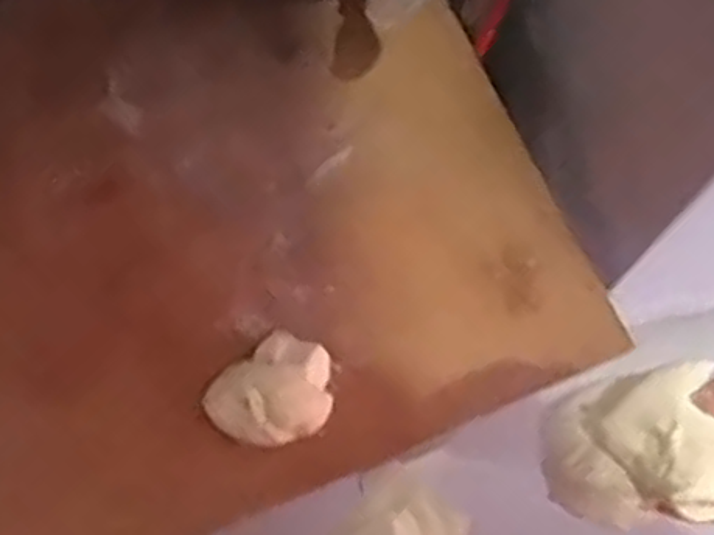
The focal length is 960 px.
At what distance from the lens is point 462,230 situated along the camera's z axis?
36.13 inches

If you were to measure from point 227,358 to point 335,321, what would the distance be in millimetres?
103

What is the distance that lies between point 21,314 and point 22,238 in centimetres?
8.2

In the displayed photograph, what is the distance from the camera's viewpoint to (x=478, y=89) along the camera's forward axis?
94.2 centimetres

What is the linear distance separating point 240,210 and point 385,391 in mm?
240

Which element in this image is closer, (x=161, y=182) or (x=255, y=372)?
(x=255, y=372)

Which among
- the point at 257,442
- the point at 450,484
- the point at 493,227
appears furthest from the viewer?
the point at 450,484

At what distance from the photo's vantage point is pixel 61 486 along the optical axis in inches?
31.68

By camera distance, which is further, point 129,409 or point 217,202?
point 217,202

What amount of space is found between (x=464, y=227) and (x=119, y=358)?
1.121 ft

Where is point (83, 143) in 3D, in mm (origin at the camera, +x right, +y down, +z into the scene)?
(-271, -123, 957)

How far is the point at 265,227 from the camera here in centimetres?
94.1

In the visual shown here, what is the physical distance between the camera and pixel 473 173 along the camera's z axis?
3.050 ft

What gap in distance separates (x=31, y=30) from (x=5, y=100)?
0.249 ft

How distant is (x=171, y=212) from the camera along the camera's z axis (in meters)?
0.94

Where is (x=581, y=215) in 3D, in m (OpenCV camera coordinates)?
(0.269, -0.062, 1.150)

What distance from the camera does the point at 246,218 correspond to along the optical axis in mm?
944

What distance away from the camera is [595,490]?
51.7 centimetres

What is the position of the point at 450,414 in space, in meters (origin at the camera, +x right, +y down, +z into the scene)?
(0.081, 0.127, 0.830)

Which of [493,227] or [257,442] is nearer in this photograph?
[257,442]

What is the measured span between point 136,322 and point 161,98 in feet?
0.80

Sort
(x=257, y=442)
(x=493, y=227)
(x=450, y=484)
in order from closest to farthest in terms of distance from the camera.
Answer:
(x=257, y=442) → (x=493, y=227) → (x=450, y=484)

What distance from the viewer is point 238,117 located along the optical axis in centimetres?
97.5
